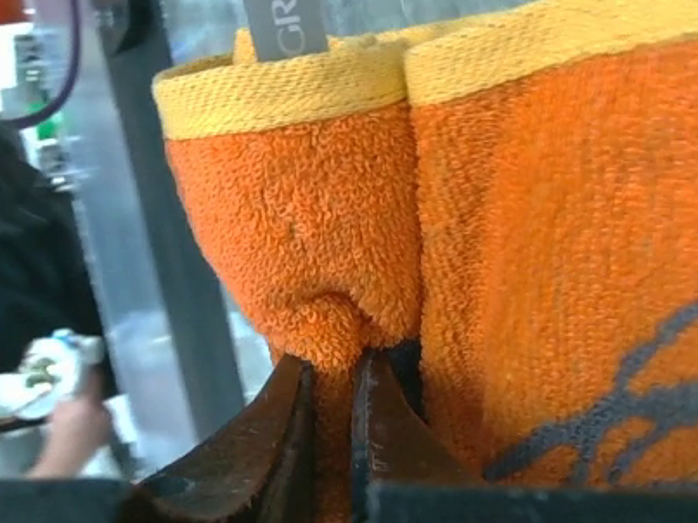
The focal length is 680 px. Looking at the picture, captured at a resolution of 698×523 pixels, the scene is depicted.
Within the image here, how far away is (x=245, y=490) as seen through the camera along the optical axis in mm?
71

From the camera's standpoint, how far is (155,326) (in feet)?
1.555

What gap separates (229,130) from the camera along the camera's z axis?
115mm

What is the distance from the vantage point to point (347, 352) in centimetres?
12.6

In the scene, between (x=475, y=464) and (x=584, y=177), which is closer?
(x=584, y=177)

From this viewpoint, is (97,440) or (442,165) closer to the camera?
(442,165)

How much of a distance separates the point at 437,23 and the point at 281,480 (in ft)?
0.287

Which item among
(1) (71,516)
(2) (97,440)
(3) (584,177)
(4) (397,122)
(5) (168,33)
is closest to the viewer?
(1) (71,516)

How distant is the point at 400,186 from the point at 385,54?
2.2 cm

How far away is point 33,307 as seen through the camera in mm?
1021

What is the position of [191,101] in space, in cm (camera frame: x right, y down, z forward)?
(-2.7, -2.7, 11.6)

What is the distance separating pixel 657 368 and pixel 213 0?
20.0 centimetres

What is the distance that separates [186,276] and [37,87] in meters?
0.593

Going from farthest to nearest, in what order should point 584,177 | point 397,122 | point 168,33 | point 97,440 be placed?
point 97,440 → point 168,33 → point 397,122 → point 584,177

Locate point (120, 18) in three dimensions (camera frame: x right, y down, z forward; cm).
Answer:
(-10.9, -11.6, 32.8)

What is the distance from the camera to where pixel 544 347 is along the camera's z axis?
105 millimetres

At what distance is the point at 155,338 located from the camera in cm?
48.7

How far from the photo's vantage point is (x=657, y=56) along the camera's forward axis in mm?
82

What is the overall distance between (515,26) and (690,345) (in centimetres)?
5.0

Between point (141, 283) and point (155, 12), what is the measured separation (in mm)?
225

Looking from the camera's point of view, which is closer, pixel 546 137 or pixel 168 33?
pixel 546 137

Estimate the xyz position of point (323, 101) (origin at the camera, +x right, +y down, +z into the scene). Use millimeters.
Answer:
(-4, -26, 111)

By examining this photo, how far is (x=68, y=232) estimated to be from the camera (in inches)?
41.55
